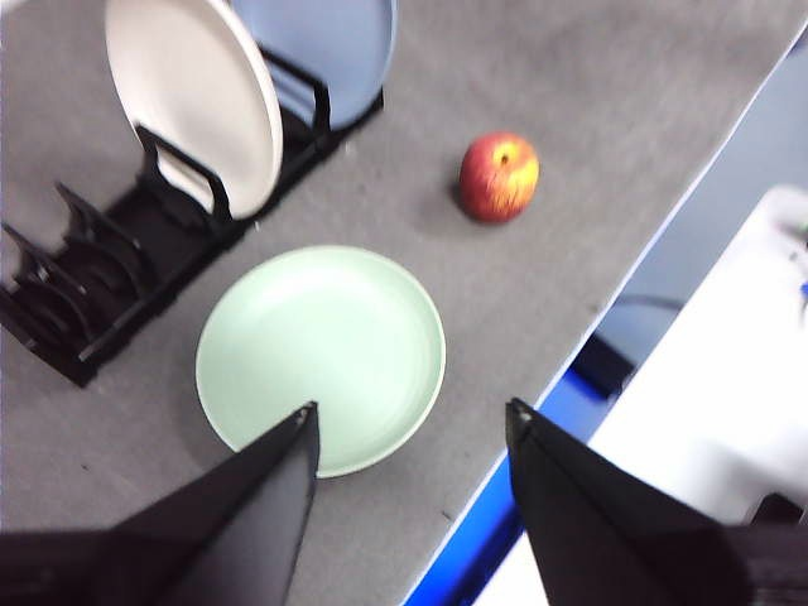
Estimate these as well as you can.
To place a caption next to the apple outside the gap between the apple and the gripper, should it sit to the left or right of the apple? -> right
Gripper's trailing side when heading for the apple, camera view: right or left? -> left
